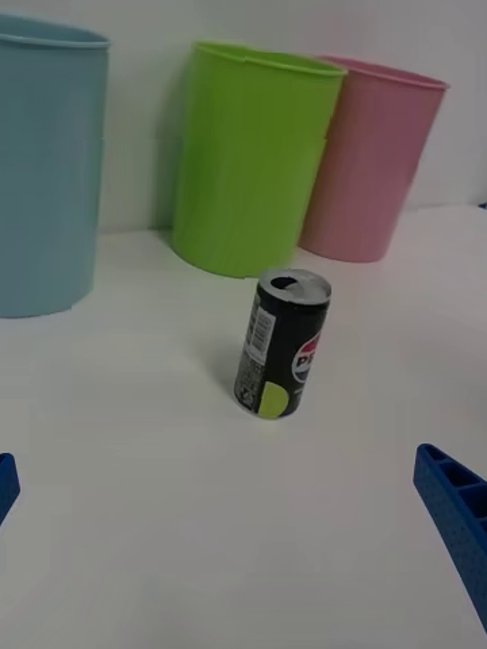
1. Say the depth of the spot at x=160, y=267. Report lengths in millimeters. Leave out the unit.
586
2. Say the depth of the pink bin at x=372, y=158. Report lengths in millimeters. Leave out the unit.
620
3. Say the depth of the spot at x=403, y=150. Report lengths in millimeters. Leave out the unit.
622
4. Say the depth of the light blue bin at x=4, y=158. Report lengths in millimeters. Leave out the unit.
378
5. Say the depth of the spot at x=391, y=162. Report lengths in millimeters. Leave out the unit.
626
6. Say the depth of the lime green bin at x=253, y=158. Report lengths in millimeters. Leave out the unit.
527
